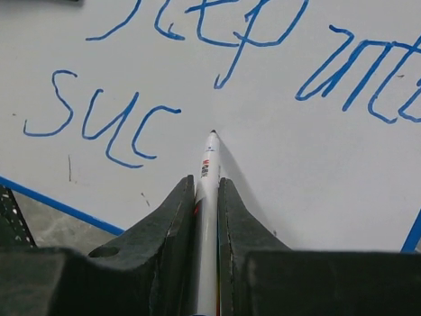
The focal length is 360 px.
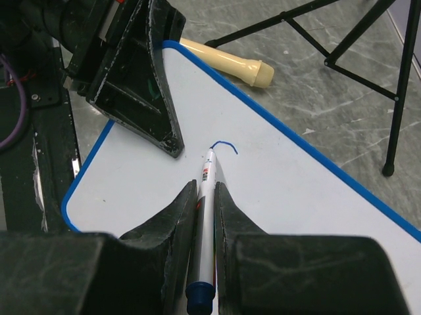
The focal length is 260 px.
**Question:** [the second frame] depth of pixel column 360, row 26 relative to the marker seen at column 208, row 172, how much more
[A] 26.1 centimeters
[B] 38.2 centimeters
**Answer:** [A]

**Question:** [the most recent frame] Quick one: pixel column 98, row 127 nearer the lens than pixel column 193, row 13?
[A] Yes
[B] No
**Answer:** [A]

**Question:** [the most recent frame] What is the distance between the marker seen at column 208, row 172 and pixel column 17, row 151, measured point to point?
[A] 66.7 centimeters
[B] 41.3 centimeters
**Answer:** [B]

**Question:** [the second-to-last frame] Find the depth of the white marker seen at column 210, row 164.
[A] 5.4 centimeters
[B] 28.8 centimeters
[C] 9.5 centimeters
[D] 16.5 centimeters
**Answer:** [D]

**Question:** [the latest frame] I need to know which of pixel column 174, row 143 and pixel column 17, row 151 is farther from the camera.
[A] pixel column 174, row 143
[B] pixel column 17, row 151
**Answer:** [B]

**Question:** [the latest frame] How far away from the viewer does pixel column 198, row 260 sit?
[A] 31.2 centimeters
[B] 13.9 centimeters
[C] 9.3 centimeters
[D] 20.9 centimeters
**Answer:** [C]

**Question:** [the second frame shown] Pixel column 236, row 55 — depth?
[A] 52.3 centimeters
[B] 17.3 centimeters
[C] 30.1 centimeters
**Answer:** [A]

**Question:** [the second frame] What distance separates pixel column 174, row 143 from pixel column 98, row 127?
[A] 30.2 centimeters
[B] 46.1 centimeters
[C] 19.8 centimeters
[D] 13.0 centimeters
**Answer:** [A]

